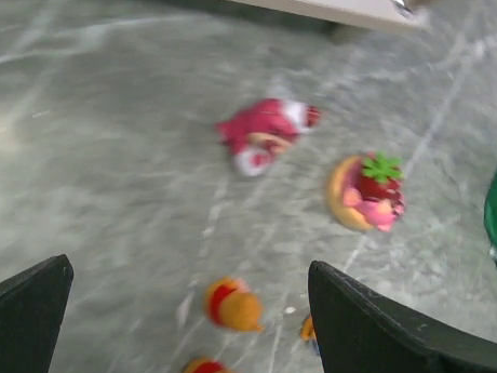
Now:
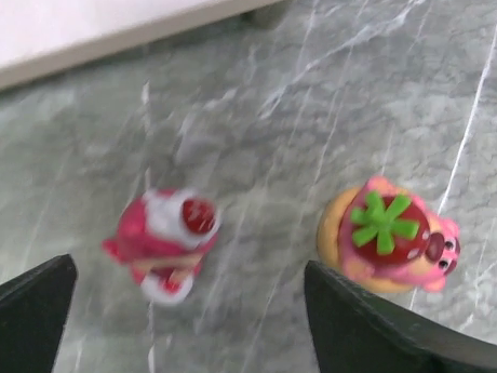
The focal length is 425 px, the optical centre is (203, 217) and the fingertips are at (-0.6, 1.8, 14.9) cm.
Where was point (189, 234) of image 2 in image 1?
[303, 124]
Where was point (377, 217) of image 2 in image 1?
[379, 164]
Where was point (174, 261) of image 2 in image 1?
[280, 139]
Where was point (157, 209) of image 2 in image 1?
[288, 104]
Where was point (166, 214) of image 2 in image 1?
[295, 108]
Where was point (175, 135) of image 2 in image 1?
[270, 81]
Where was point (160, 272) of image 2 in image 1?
[263, 146]
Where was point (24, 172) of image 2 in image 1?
[182, 60]
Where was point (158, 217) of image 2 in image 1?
[289, 107]
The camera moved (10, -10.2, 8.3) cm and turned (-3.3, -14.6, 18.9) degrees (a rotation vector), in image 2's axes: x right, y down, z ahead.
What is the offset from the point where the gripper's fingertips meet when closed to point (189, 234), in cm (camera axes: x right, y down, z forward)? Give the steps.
Same point in image 1: (303, 124)
Lens distortion: small
Corrected for the turn = (303, 124) rotated by (3.3, 14.6, -18.9) degrees = (383, 39)
Shift in y = 39 − 234 = -195 px
Pixels from centre = 39 − 217 = -178 px
Depth = (focal length × move down − pixels from centre × move ahead) ÷ shift = (425 × (-10.2) − (-178) × 8.3) ÷ (-195) = (-4335 − (-1477.4)) ÷ (-195) = -2857.6 ÷ (-195) = 14.7 cm
Right of the camera = (x − centre x) × depth ÷ focal length = (189 − 203) × 14.7 ÷ 425 = -0.5 cm
Down from the camera = (y − centre y) × depth ÷ focal length = (234 − 217) × 14.7 ÷ 425 = 0.6 cm
From the fingertips = (right, down, depth) − fingertips = (-0.5, 0.6, 14.7) − (-0.6, 1.8, 14.9) = (0.1, -1.2, -0.2) cm
Between the fingers? maybe
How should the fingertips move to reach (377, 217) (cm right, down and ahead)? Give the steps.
Same point in image 1: (379, 164)
Lens distortion: small
Corrected for the turn = (379, 164) rotated by (3.3, 14.6, -18.9) degrees = (488, 46)
Shift in y = 46 − 217 = -171 px
Pixels from centre = 46 − 217 = -171 px
Depth = (focal length × move down − pixels from centre × move ahead) ÷ shift = (425 × (-10.2) − (-171) × 8.3) ÷ (-171) = (-4335 − (-1419.3)) ÷ (-171) = -2915.7 ÷ (-171) = 17.1 cm
Right of the camera = (x − centre x) × depth ÷ focal length = (377 − 203) × 17.1 ÷ 425 = 7.0 cm
Down from the camera = (y − centre y) × depth ÷ focal length = (217 − 217) × 17.1 ÷ 425 = 0.0 cm
From the fingertips = (right, down, depth) − fingertips = (7.0, 0.0, 17.1) − (-0.6, 1.8, 14.9) = (7.6, -1.8, 2.2) cm
Between the fingers? no
